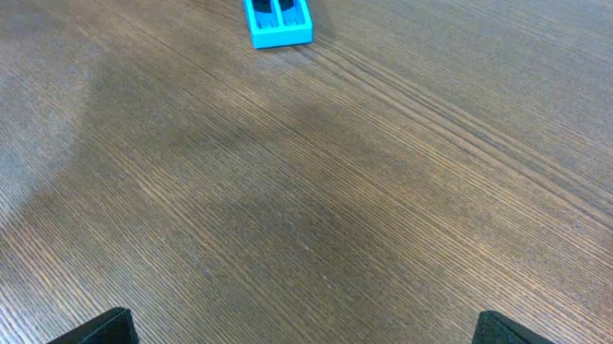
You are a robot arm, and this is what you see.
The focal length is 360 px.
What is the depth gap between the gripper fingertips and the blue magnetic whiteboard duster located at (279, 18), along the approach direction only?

272 mm forward.

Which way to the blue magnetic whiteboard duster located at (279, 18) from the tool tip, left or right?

I'd say left.

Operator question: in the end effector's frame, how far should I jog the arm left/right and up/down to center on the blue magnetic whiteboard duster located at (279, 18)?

The gripper should go 25 mm left and 84 mm up.

